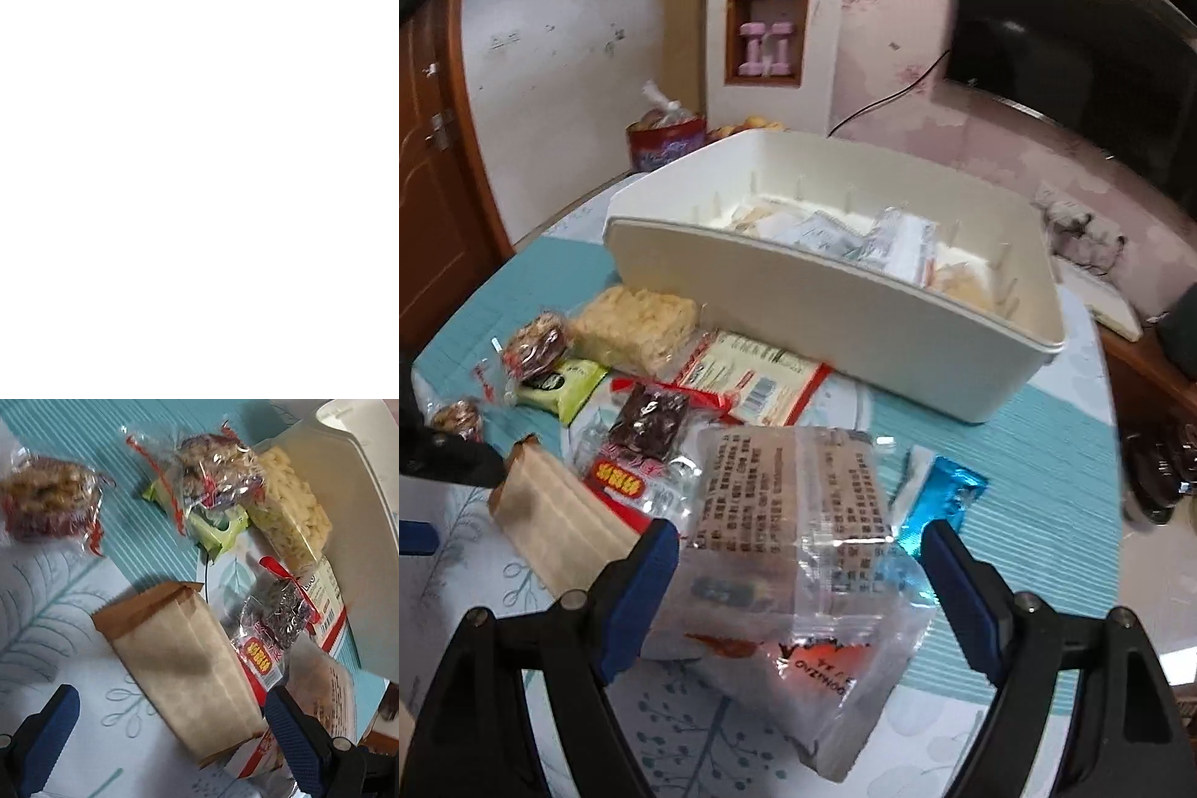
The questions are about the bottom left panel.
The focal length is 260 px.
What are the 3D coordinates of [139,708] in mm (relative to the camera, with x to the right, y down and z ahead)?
(-37, 69, 151)

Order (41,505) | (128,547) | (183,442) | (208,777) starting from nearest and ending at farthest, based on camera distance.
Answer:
1. (41,505)
2. (183,442)
3. (128,547)
4. (208,777)

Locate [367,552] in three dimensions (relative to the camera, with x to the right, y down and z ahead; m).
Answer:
(0.140, -0.040, 0.184)

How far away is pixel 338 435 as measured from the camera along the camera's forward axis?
5.30 inches

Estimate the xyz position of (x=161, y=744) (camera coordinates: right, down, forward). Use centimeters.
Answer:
(-2.4, 10.0, 15.8)

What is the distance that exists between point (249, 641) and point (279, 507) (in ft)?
0.295

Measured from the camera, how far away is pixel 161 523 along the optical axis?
0.513 feet

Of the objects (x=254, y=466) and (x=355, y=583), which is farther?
(x=355, y=583)

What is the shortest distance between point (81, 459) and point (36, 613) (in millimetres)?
96

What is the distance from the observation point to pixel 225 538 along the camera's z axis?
159 mm

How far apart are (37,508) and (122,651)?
3.47 inches

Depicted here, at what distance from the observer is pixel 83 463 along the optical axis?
0.131 metres

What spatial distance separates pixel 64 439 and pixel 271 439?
17.0cm

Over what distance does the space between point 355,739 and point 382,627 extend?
0.368ft

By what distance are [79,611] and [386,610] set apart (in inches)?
9.91

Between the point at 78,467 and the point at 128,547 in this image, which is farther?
the point at 128,547

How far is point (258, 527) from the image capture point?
0.593 feet

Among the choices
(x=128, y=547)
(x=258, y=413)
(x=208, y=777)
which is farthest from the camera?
(x=258, y=413)

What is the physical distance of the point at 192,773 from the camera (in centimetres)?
17.1

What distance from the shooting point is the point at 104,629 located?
0.137m

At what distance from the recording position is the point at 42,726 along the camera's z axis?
2.72 inches

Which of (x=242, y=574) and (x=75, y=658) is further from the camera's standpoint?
(x=242, y=574)

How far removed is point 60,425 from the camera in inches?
4.81
